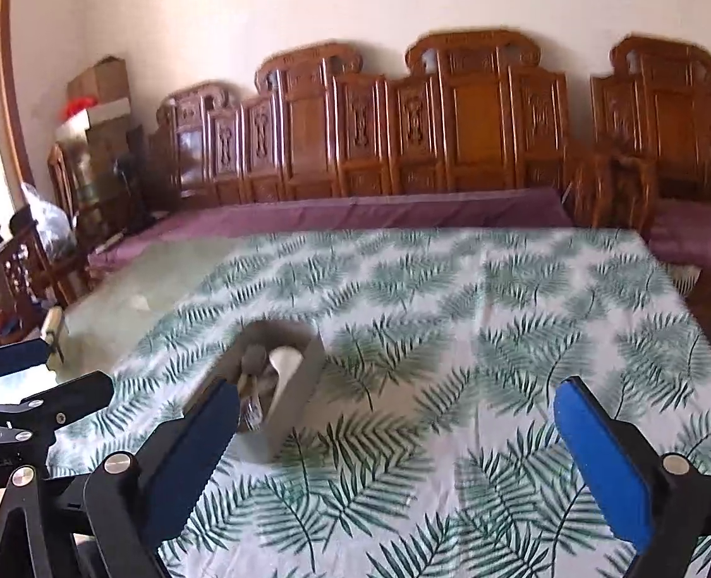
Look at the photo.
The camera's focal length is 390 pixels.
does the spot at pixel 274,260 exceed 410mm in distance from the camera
yes

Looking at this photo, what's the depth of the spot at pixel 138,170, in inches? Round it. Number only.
76

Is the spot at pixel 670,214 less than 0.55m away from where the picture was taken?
no

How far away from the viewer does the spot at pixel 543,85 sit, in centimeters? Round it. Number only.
117

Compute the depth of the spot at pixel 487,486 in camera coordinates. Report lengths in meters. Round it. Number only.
0.33

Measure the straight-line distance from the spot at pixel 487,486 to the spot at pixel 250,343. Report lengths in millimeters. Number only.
384

